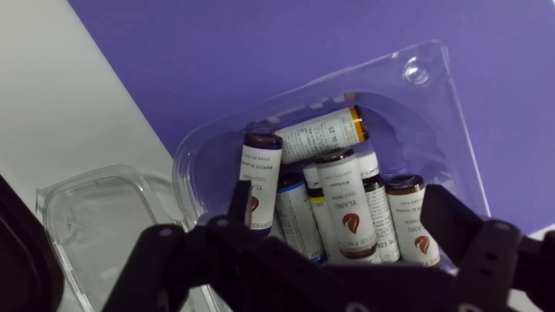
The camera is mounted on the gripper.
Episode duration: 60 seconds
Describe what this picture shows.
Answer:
A dark gripper is over a clear plastic container holding several small labelled bottles on a purple surface, with another clear plastic item to the left.
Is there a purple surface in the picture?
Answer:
Yes, there is a purple surface in the picture.
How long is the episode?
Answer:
60 seconds
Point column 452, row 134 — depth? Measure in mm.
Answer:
approximately 156 millimetres
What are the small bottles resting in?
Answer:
The small bottles are in a clear plastic container.
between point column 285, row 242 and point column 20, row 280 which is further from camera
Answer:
point column 20, row 280
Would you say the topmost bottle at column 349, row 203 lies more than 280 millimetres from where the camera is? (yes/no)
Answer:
no
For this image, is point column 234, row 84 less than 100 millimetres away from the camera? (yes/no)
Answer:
no
